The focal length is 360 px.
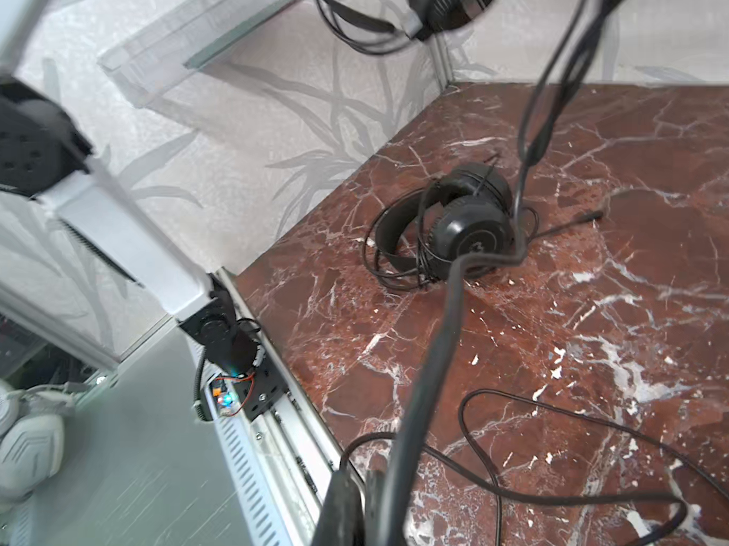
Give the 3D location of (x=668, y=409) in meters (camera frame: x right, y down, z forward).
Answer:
(0.267, 0.113, 0.321)

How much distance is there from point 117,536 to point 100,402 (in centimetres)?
30.0

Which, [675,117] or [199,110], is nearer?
[675,117]

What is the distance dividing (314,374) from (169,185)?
0.485 metres

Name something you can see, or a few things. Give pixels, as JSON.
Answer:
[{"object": "cable", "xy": [431, 357]}]

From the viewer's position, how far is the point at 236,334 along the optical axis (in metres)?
0.515

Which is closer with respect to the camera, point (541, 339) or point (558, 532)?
point (558, 532)

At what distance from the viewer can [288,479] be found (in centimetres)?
42.3

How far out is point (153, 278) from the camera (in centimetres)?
40.7

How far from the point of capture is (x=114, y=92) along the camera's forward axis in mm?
615

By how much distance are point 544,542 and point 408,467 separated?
1.009 feet

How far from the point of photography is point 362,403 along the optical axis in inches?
17.75

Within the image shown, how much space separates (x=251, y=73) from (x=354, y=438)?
26.50 inches

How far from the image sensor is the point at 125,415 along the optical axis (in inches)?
24.76

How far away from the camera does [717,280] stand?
37.2 centimetres

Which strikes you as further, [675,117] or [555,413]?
[675,117]

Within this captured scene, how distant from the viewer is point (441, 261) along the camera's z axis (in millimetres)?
464

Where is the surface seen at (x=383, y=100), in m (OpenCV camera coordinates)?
(0.044, -0.402, 0.907)
